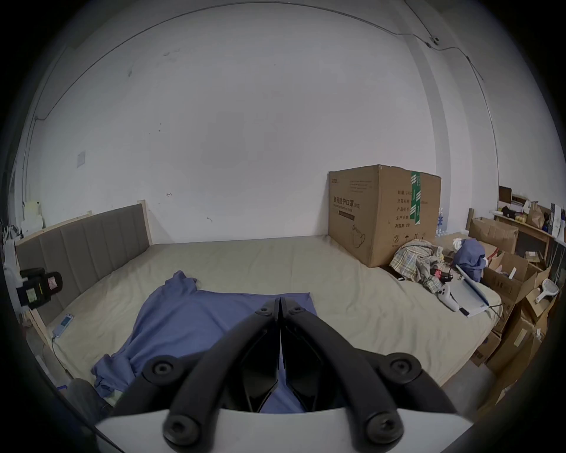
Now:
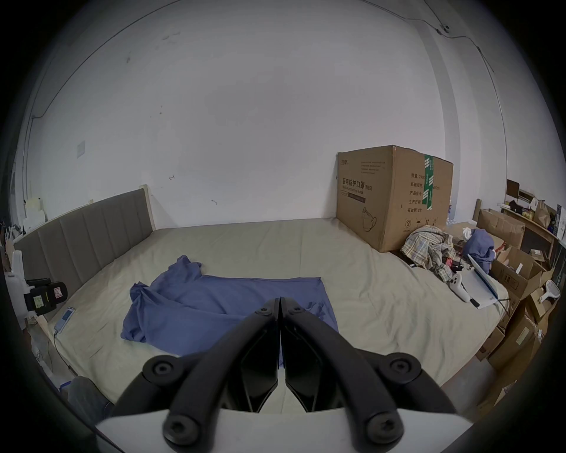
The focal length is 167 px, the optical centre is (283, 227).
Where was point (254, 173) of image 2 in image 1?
[248, 192]
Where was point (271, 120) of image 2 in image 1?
[264, 141]
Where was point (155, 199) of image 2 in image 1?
[152, 215]
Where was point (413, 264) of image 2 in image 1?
[401, 277]
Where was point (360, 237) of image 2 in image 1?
[350, 254]
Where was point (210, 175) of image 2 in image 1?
[206, 193]
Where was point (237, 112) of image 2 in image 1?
[233, 132]
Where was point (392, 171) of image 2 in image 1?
[378, 189]
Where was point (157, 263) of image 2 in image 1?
[154, 278]
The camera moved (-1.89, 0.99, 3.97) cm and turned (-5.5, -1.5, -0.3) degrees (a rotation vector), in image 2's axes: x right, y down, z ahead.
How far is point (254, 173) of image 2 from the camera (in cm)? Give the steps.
In image 1: (248, 192)
Lens distortion: small
Without the rotation = (248, 192) rotated by (5.5, 1.5, 0.3) degrees = (252, 175)
Parallax in x = 252 - 254 = -2 px, too small to triangulate
Depth ≈ 113.5 cm
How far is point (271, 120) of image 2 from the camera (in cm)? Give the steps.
In image 1: (264, 141)
Lens distortion: too large to triangulate
Depth ≈ 101.2 cm
